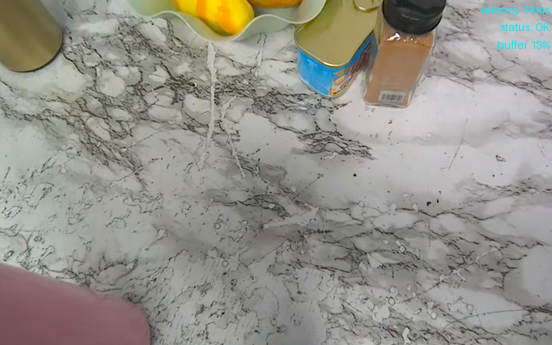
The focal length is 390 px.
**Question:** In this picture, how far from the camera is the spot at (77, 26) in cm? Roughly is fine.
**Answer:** 40 cm

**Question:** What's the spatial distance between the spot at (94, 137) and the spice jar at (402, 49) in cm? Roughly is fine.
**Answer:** 27 cm

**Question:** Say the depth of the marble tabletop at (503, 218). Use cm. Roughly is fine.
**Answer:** 30 cm

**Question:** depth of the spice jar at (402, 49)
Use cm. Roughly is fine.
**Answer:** 28 cm

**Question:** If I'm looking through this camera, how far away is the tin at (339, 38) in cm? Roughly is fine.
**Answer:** 32 cm

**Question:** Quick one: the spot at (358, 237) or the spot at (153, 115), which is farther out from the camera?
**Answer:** the spot at (153, 115)

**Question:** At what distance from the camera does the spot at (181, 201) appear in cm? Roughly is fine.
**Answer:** 32 cm

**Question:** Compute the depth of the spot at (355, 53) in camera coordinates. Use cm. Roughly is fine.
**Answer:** 31 cm

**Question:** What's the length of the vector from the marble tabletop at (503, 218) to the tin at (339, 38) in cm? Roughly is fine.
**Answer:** 19 cm

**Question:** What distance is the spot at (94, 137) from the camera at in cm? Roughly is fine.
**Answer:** 35 cm

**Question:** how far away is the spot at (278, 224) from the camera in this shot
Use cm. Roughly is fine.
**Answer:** 31 cm

